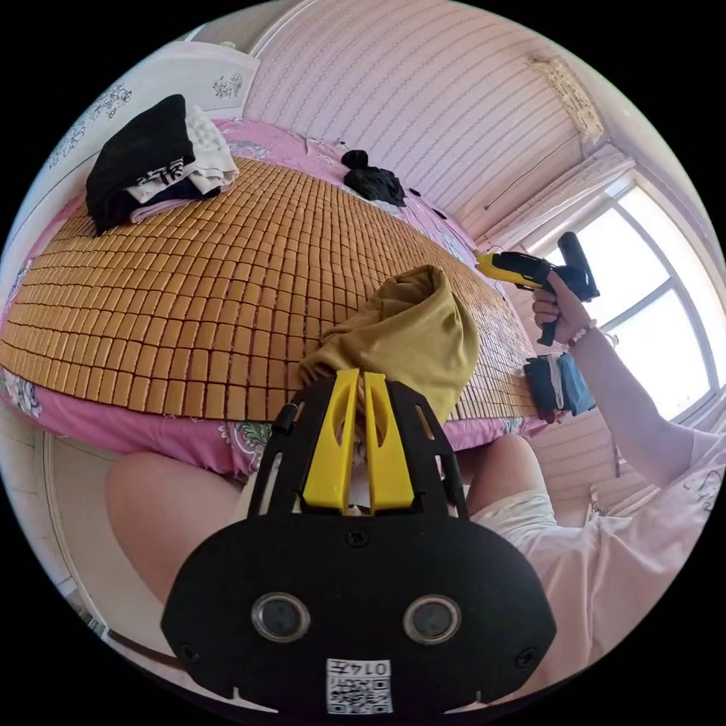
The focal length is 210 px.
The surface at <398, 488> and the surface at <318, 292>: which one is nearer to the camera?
surface at <398, 488>
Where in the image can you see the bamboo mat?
<204, 280>
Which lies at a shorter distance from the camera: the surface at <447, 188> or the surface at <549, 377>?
surface at <549, 377>
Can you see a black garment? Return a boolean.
True
